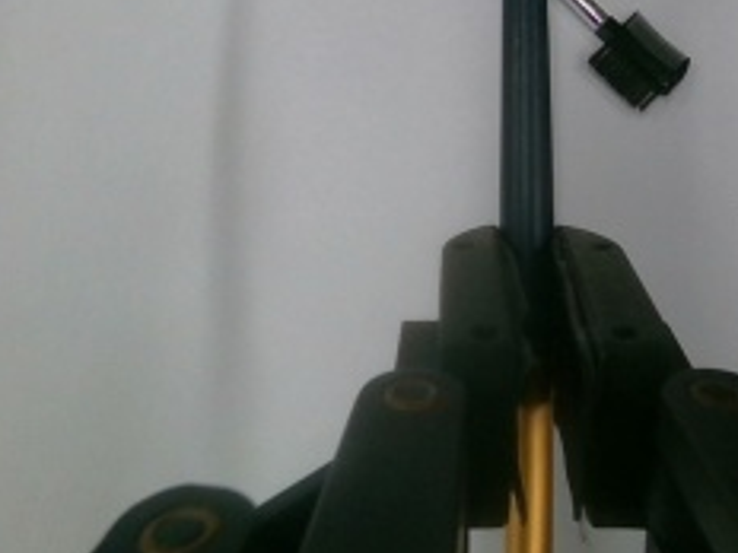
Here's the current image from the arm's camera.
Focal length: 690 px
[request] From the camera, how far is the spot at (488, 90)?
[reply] Roughly 20.3 centimetres.
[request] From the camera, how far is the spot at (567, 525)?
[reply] Roughly 19.4 centimetres.
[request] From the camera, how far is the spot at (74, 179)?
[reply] Roughly 20.1 centimetres.
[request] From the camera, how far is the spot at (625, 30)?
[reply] Roughly 19.9 centimetres.
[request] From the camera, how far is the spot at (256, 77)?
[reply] Roughly 20.3 centimetres.
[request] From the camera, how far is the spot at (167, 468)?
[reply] Roughly 19.6 centimetres.
